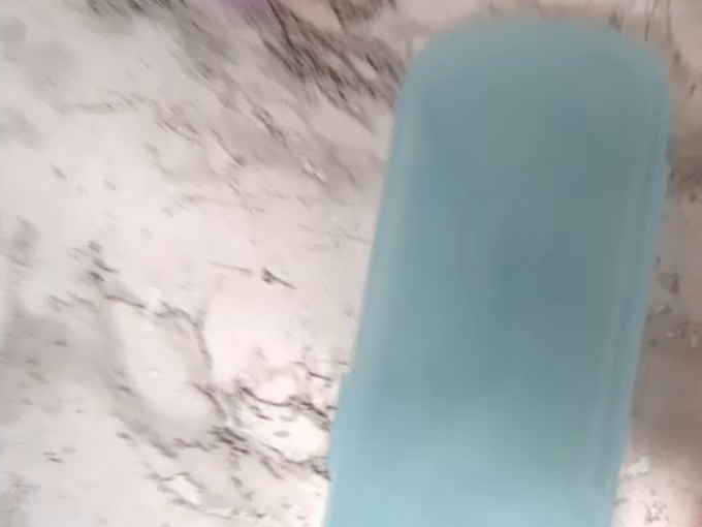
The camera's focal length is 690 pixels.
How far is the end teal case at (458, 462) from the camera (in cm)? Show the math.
True span ≈ 8.3 cm
Opposite edges: (331, 441), (616, 488)
Span in the image = √((616 − 331)² + (488 − 441)²) = 289 px
Distance from the camera = focal length × true span ÷ span in the image = 690 × 8.3 ÷ 289 = 19.8 cm
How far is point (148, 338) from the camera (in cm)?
23.9
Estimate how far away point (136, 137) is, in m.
0.248
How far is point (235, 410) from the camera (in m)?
0.224
